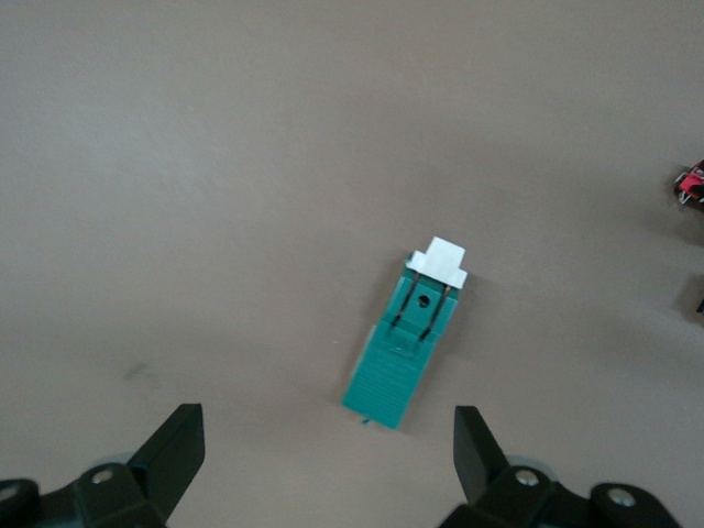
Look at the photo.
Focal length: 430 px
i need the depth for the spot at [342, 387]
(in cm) roughly 33.1 cm
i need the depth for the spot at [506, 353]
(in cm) roughly 32.9 cm
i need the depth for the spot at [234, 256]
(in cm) roughly 34.4 cm
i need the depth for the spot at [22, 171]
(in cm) roughly 35.7 cm
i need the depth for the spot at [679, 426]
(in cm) roughly 31.9 cm
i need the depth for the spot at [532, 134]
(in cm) roughly 34.4 cm
